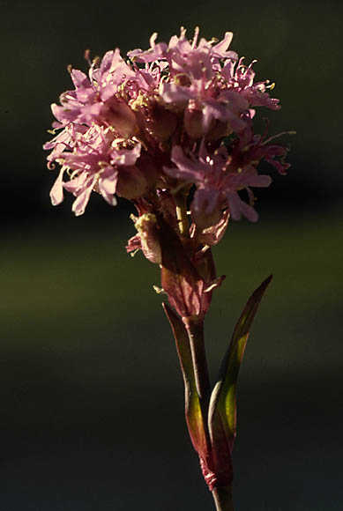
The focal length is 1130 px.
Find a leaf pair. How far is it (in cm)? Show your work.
Position in the image: (223, 396)
Opposite edges: (211, 489), (265, 279)
Span in pixels = sqrt((265 - 211)^2 + (489 - 279)^2) = 217 px
Physical span: about 2.1 cm
Depth = focal length * physical span / span in pixels = 1130 * 2.1 / 217 = 10.9 cm
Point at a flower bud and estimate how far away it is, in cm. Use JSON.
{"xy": [149, 237], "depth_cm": 10.8}
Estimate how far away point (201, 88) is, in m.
0.104
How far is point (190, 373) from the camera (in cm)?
11.4
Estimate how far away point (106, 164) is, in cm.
10.6
